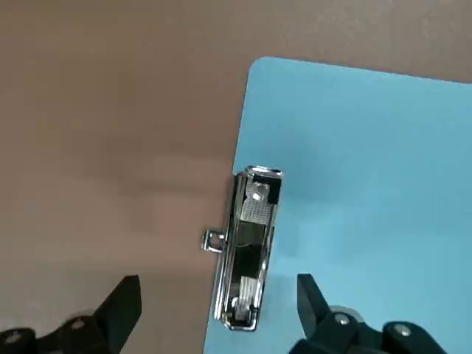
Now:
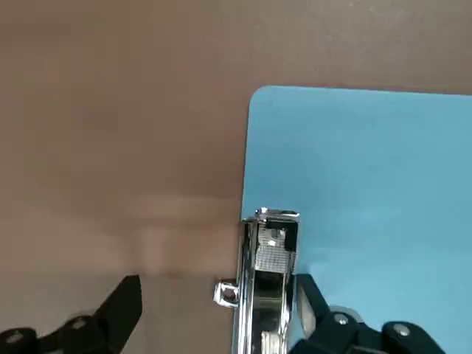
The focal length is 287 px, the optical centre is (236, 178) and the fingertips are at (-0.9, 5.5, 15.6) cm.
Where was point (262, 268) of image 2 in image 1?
[246, 219]
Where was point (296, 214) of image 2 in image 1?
[280, 172]
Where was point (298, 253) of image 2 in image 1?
[279, 208]
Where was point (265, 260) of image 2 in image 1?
[249, 212]
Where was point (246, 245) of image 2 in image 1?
[234, 197]
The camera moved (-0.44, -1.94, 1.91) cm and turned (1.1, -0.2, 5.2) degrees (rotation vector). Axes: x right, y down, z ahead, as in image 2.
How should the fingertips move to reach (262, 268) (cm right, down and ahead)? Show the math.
Match in image 1: (246, 219)
Lens distortion: small
Without the rotation = (246, 219) rotated by (-1.1, 0.2, -5.2) degrees = (251, 224)
Shift in y = 224 - 268 = -44 px
Pixels from centre = 224 - 178 = 46 px
Depth = (focal length × move down - pixels from centre × move ahead) / shift = (287 × (-1.94) - 46 × 1.91) / (-44) = (-556.78 - 87.86) / (-44) = -644.64 / (-44) = 14.7 cm
Right of the camera = (x - centre x) × depth / focal length = (262 - 236) × 14.7 / 287 = 1.3 cm
Down from the camera = (y - centre y) × depth / focal length = (268 - 178) × 14.7 / 287 = 4.6 cm
From the fingertips = (right, down, depth) - fingertips = (1.3, 4.6, 14.7) - (-0.9, 5.5, 15.6) = (2.2, -0.9, -0.9) cm
If I closed now, would that point be between the fingertips? maybe
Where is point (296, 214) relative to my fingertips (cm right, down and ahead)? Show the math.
Match in image 1: (280, 172)
Lens distortion: small
Without the rotation = (280, 172) rotated by (-1.1, 0.2, -5.2) degrees = (281, 173)
Shift in y = 173 - 214 = -41 px
Pixels from centre = 173 - 178 = -5 px
Depth = (focal length × move down - pixels from centre × move ahead) / shift = (287 × (-1.94) - (-5) × 1.91) / (-41) = (-556.78 - (-9.55)) / (-41) = -547.23 / (-41) = 13.3 cm
Right of the camera = (x - centre x) × depth / focal length = (296 - 236) × 13.3 / 287 = 2.8 cm
Down from the camera = (y - centre y) × depth / focal length = (214 - 178) × 13.3 / 287 = 1.7 cm
From the fingertips = (right, down, depth) - fingertips = (2.8, 1.7, 13.3) - (-0.9, 5.5, 15.6) = (3.7, -3.8, -2.3) cm
If I closed now, would that point be between the fingertips? no
